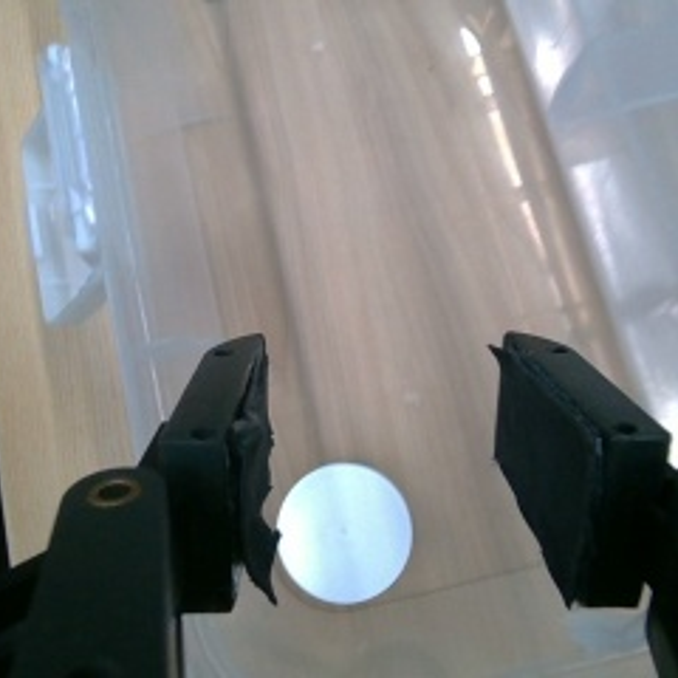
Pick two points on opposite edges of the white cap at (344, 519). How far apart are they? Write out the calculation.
Physical size: about 4.0 cm
Endpoints: (344, 464), (344, 605)
Apparent size = 605 - 464 = 141 px
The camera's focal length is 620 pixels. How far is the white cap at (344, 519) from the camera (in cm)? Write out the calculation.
Distance from the camera = focal length * physical size / apparent size = 620 * 4.0 / 141 = 17.6 cm
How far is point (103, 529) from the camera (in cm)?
6.1
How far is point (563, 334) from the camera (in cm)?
24.3
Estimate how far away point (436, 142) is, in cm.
26.3
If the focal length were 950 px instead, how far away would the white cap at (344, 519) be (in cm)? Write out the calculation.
Distance from the camera = focal length * physical size / apparent size = 950 * 4.0 / 141 = 27.0 cm
